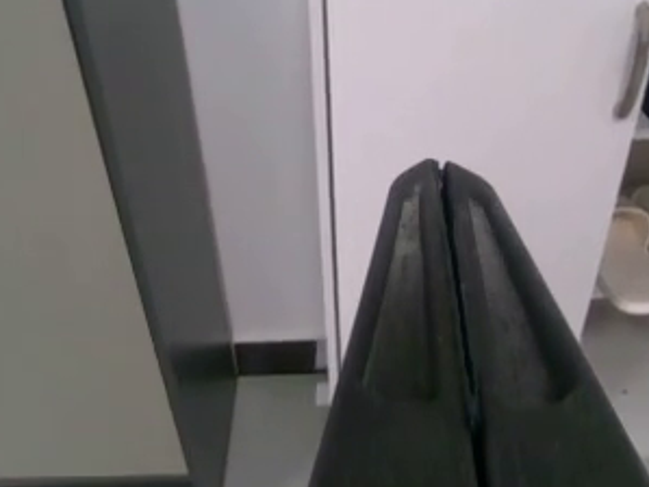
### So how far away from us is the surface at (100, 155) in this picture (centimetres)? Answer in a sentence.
Along the camera's viewing axis, the surface at (100, 155) is 56.4 centimetres out.

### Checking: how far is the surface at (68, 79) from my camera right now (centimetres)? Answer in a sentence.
In this image, the depth of the surface at (68, 79) is roughly 52.2 centimetres.

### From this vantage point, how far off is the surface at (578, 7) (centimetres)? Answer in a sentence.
The surface at (578, 7) lies at roughly 48.4 centimetres from the camera.

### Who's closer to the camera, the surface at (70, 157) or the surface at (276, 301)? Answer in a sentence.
Of the surface at (70, 157) and the surface at (276, 301), the lower depth value goes to the surface at (70, 157).

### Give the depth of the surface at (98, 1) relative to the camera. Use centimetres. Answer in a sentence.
Along the camera's viewing axis, the surface at (98, 1) is 52.0 centimetres out.

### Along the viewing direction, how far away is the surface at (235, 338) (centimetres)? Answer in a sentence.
The distance from the camera to the surface at (235, 338) is 110.0 centimetres.

